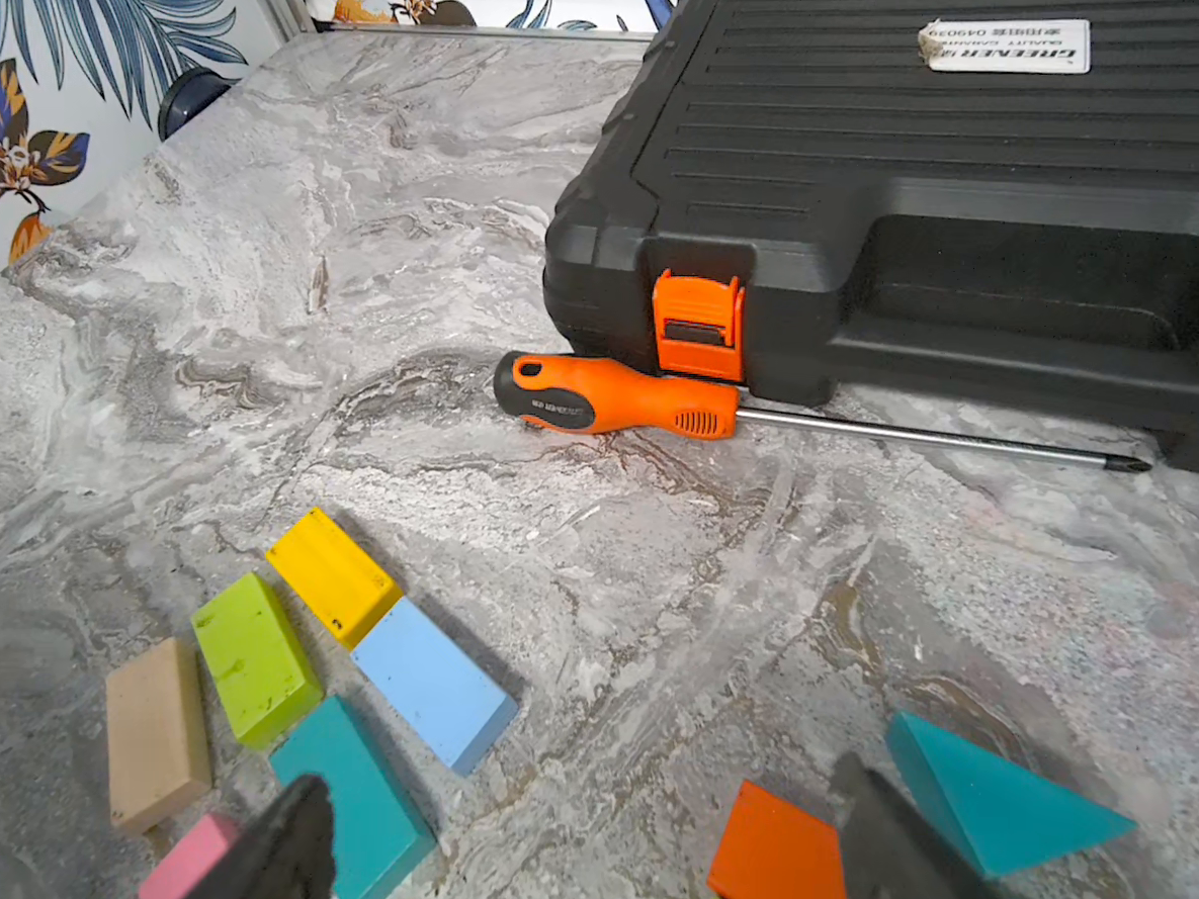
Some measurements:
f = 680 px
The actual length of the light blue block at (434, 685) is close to 6 cm.
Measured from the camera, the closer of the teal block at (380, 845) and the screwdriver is the teal block.
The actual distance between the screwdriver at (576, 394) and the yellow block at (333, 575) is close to 12 cm.
